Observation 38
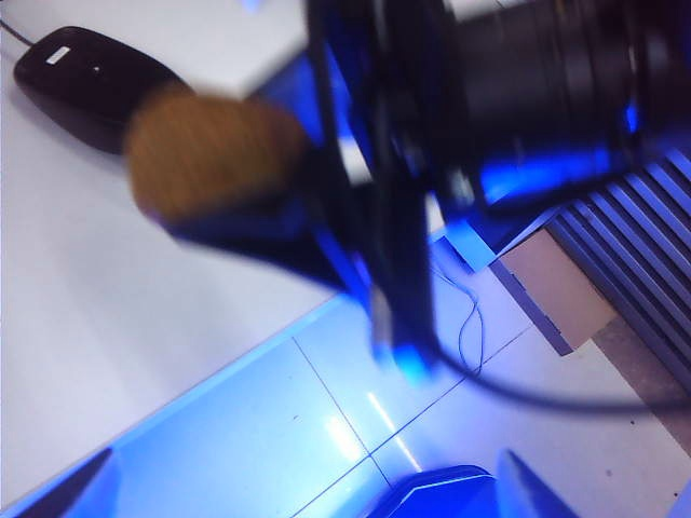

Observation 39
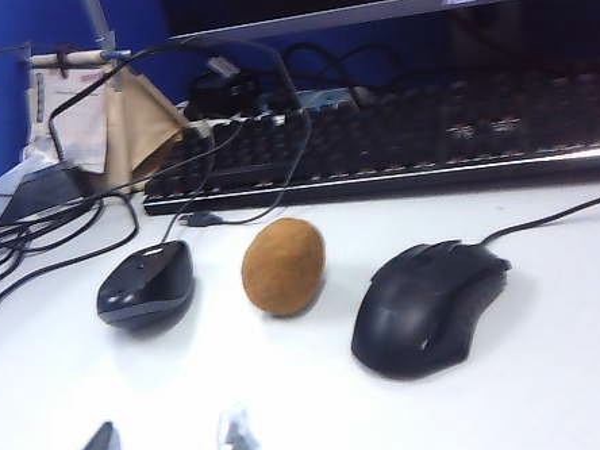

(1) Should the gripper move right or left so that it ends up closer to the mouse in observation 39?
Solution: right
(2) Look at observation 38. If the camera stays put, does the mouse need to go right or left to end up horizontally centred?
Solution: right
